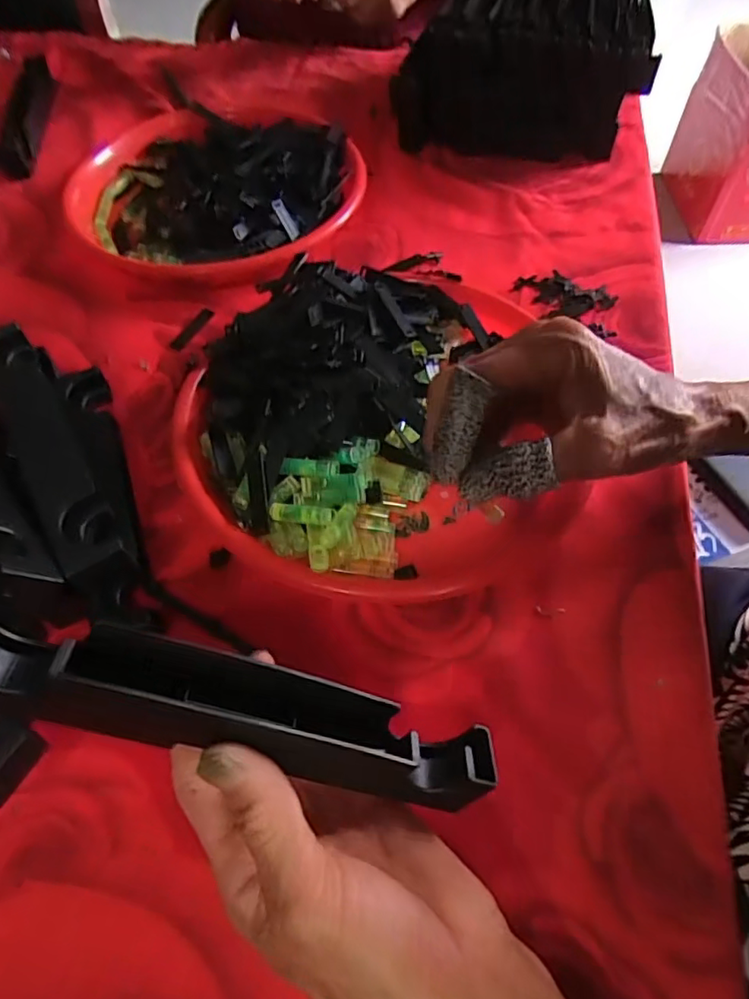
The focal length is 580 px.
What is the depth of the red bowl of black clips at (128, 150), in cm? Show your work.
Endpoints: (70, 177), (344, 224)
True span ≈ 23.5 cm
Span in pixels = √((344 - 70)² + (224 - 177)²) = 278 px
Distance from the camera = focal length × true span / span in pixels = 580 × 23.5 / 278 = 49.0 cm
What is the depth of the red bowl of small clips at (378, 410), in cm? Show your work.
Endpoints: (191, 500), (499, 500)
True span ≈ 18.9 cm
Span in pixels = 499 - 191 = 308 px
Distance from the camera = focal length × true span / span in pixels = 580 × 18.9 / 308 = 35.6 cm
